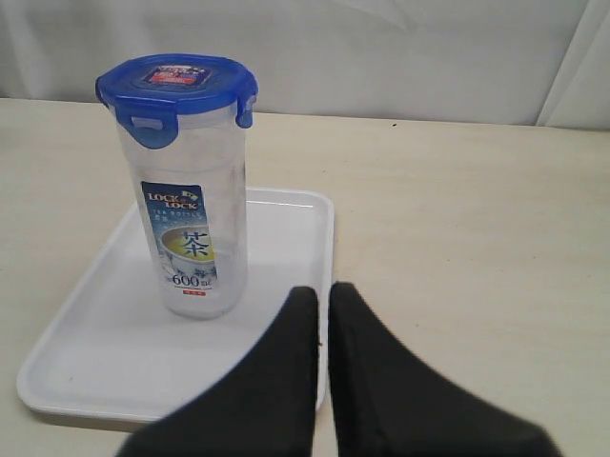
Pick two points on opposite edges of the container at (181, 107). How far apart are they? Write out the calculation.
True span ~ 19.1 cm
Opposite edges: (165, 55), (241, 294)
Span in the image = sqrt((241 - 165)**2 + (294 - 55)**2) = 251 px
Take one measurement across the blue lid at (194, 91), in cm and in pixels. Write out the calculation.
True span ~ 8.2 cm
Opposite edges: (116, 110), (254, 78)
Span in the image = sqrt((254 - 116)**2 + (110 - 78)**2) = 142 px
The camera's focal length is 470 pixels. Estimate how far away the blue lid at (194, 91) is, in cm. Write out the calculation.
Distance = focal length * true span / span in the image = 470 * 8.2 / 142 = 27.1 cm
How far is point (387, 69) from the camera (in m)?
0.68
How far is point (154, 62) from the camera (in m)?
0.30
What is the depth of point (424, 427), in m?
0.06
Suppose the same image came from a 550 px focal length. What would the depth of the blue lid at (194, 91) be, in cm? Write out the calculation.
Distance = focal length * true span / span in the image = 550 * 8.2 / 142 = 31.8 cm
